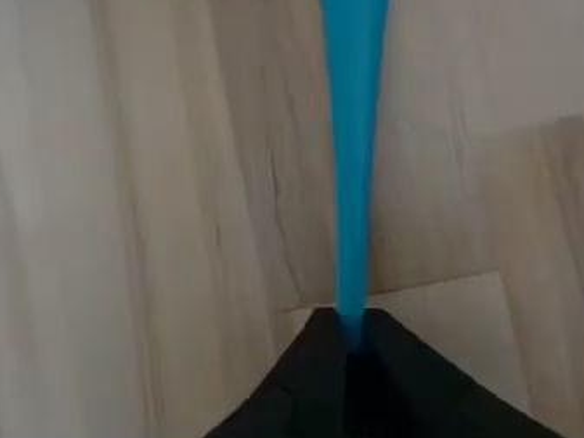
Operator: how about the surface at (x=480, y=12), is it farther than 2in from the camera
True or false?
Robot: true
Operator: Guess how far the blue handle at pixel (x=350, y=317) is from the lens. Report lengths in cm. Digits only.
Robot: 9.9
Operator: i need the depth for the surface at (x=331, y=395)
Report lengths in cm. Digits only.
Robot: 6.9
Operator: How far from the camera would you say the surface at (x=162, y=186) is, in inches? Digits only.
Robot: 4.4
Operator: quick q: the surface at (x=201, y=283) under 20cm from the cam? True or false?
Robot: true
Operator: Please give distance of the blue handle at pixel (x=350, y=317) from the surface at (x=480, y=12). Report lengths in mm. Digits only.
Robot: 60
